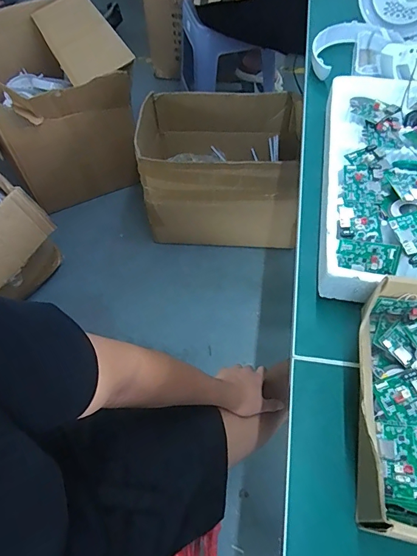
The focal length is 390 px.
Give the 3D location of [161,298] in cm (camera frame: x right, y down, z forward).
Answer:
(-15.2, 6.6, 128.8)

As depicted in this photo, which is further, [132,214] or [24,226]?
[132,214]

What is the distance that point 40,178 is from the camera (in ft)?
4.50

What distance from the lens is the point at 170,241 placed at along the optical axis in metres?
1.34

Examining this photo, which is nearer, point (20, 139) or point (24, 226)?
point (24, 226)

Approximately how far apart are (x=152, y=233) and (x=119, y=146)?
13.46 inches

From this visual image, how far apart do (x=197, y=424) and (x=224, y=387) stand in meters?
0.07

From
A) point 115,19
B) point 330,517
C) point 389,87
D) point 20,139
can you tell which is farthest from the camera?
point 115,19

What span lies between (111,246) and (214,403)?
0.89m

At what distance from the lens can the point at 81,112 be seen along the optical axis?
3.980 ft

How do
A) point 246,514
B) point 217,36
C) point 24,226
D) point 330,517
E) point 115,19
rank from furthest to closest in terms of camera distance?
point 115,19 > point 217,36 > point 24,226 > point 246,514 > point 330,517

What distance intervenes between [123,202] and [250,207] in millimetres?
519

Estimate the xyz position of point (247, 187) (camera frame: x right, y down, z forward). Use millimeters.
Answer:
(110, -258, 1121)

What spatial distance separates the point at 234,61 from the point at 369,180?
1.31m

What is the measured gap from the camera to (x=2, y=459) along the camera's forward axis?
0.24 meters

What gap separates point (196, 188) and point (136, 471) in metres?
0.80

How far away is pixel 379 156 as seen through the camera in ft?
1.58

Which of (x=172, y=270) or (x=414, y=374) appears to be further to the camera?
(x=172, y=270)

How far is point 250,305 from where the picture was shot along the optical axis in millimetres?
1216

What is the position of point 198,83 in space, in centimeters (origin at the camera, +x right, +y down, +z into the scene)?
(-4.0, -77.5, 157.4)

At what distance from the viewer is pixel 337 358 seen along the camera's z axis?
1.299 ft

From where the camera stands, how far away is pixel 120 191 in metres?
1.50

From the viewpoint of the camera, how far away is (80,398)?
0.35 metres
